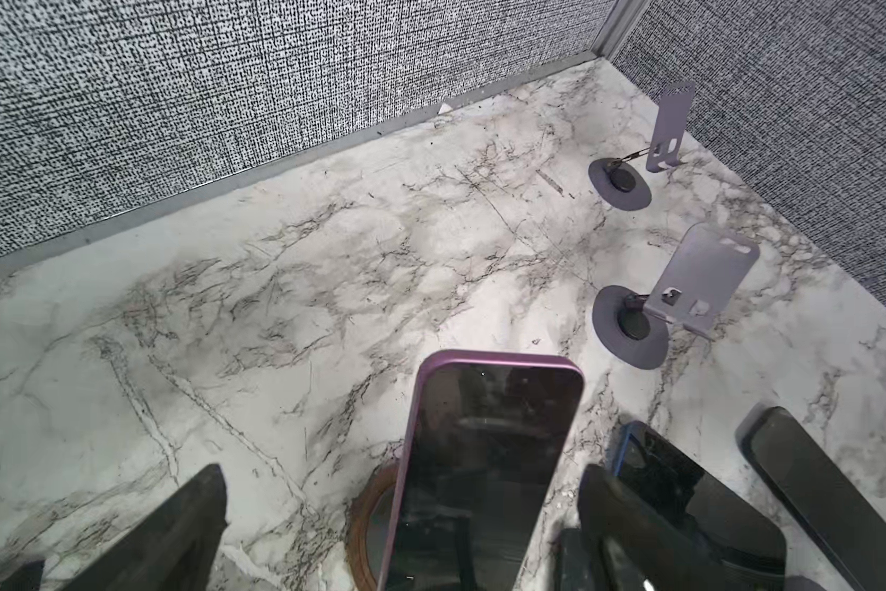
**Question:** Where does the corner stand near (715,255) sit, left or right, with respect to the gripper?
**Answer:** Right

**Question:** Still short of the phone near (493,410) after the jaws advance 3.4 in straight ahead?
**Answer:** No

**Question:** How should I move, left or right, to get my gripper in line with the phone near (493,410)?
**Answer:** Right

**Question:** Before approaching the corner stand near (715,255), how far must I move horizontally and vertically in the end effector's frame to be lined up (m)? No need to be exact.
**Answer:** Right by 0.26 m, down by 0.03 m

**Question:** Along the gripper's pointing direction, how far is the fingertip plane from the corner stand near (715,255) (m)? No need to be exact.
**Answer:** 0.20 m

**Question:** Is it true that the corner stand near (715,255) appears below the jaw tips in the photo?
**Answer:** No

